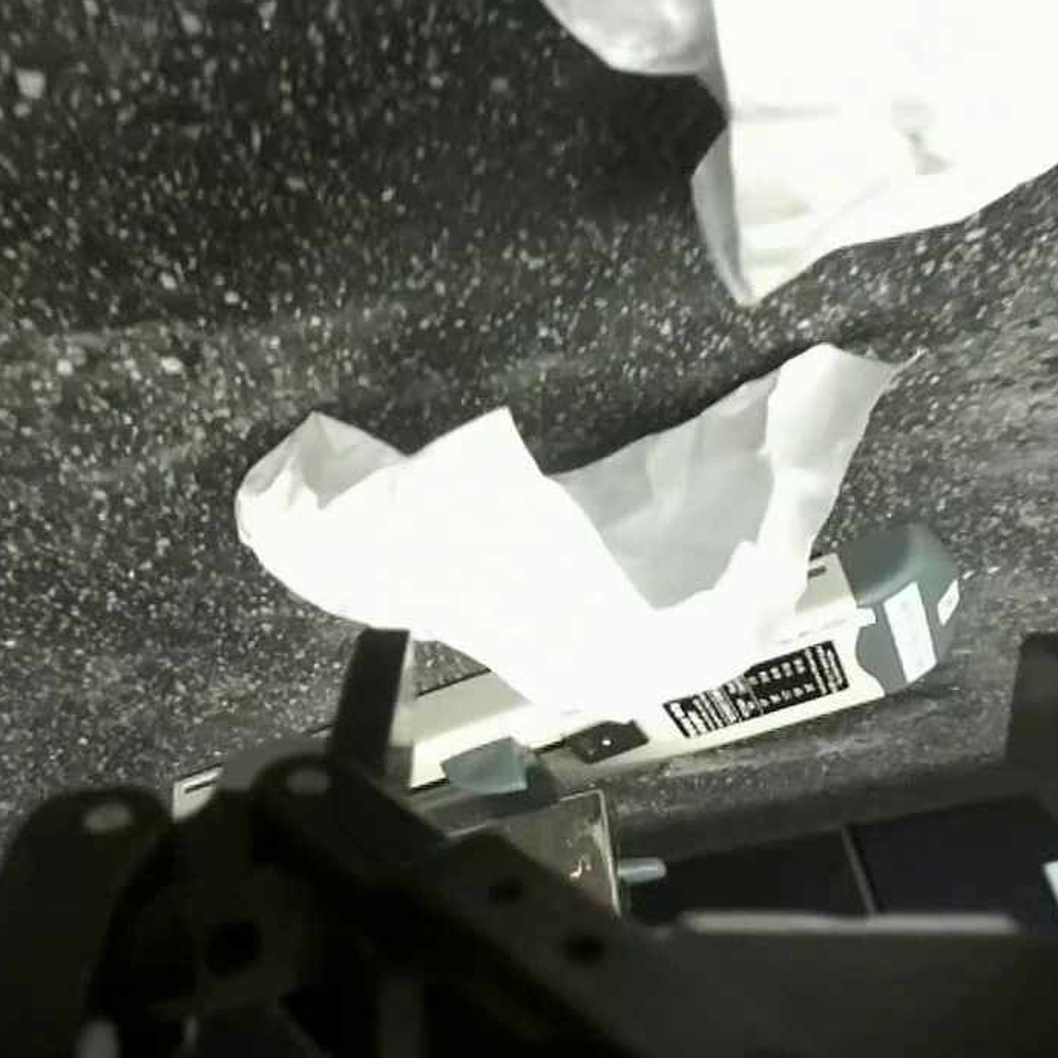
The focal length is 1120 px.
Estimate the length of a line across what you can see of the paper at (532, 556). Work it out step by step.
Physical span ≈ 13.4 cm
Edge pixels: (292, 589), (825, 516)
Span in pixels = √((825 - 292)² + (589 - 516)²) = 538 px
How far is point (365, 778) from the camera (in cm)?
11.7
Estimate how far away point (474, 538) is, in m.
0.231
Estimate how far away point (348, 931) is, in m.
0.100
